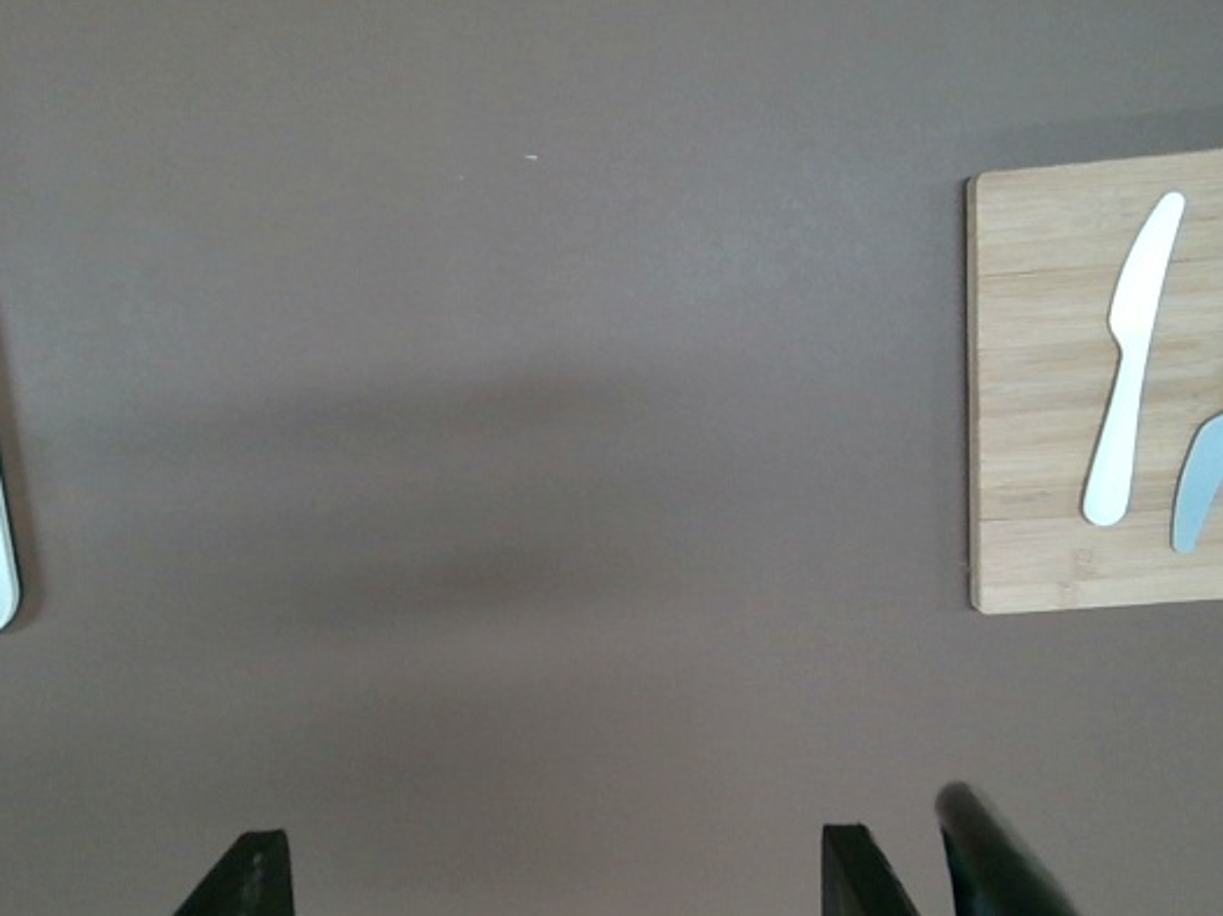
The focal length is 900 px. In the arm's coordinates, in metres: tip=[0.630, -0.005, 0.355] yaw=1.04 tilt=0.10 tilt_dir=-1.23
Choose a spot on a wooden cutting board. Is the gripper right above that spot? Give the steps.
Wooden cutting board: pixel (1052, 235)
Going straight down, the gripper lands at: (629, 497)
Error right in the picture ≈ 0.222 m
Error up in the picture ≈ 0.139 m
Picture right, in the arm's axes = (cos(yaw), sin(yaw)) = (cos(1.04), sin(1.04)) = (0.506, 0.862)
Picture up, in the arm's axes = (-sin(yaw), cos(yaw)) = (-0.862, 0.506)
Move = error right · picture right + error up · picture up = 0.222 · (0.506, 0.862) + 0.139 · (-0.862, 0.506) = (-0.007, 0.262) m
Goal = tip + move = (0.630, -0.005) + (-0.007, 0.262) = (0.623, 0.257) m
Distance to move = √((-0.007)² + 0.262²) = 0.262 m
Lined up (within 0.02 m)? 0.262 ≥ 0.02, so no
